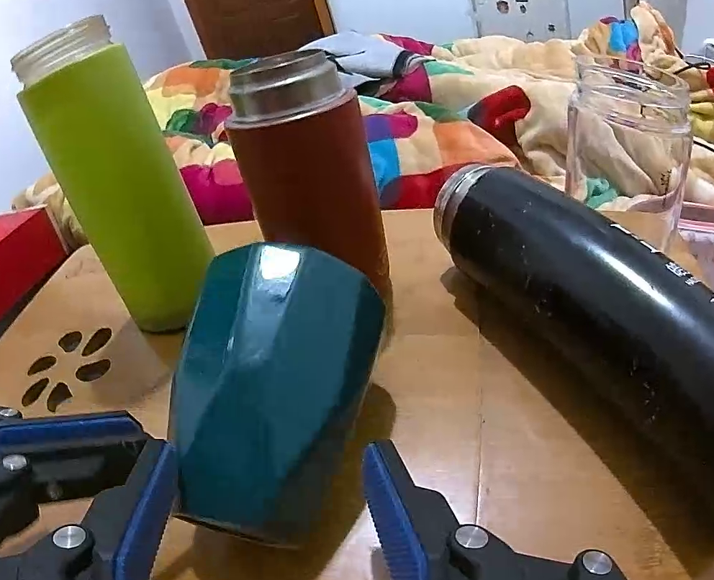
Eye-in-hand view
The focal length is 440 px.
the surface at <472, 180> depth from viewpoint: 0.208 m
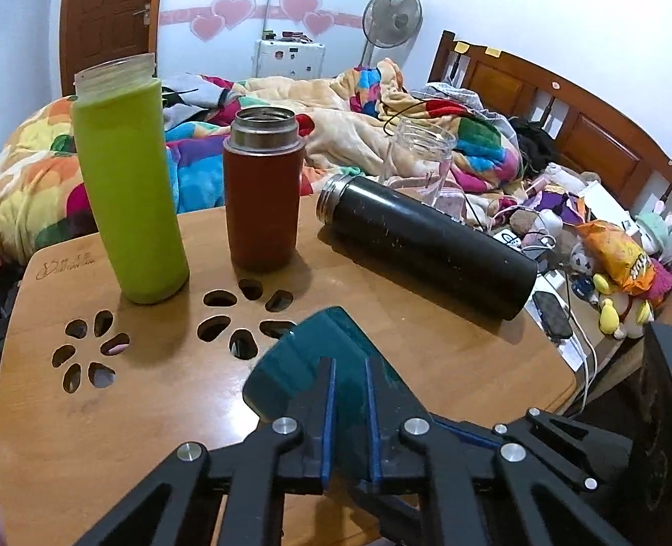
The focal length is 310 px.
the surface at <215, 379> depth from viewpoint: 0.188 m
